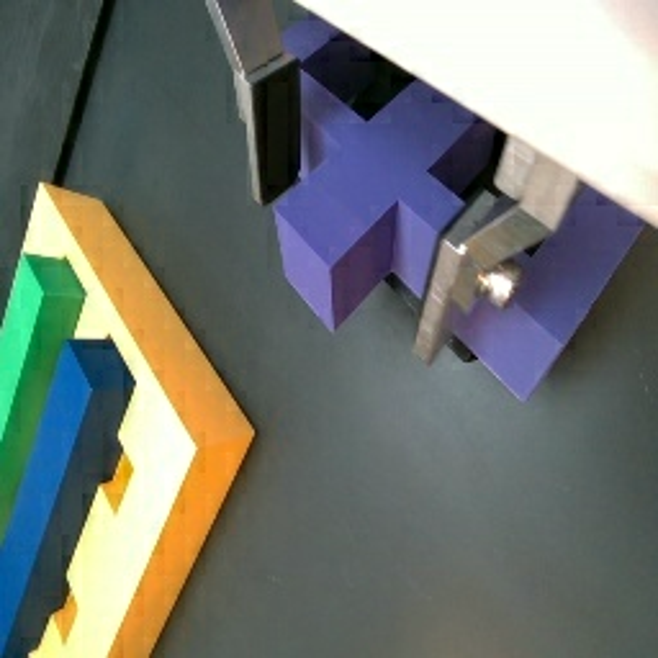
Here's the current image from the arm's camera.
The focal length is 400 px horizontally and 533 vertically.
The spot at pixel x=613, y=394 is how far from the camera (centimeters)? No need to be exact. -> 17 cm
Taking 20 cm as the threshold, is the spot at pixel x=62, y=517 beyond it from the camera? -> Yep
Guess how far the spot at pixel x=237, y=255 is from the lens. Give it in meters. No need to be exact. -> 0.28 m
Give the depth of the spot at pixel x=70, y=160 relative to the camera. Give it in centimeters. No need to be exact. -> 40 cm
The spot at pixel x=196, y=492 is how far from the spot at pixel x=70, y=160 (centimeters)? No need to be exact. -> 31 cm
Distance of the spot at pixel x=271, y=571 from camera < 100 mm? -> Nope
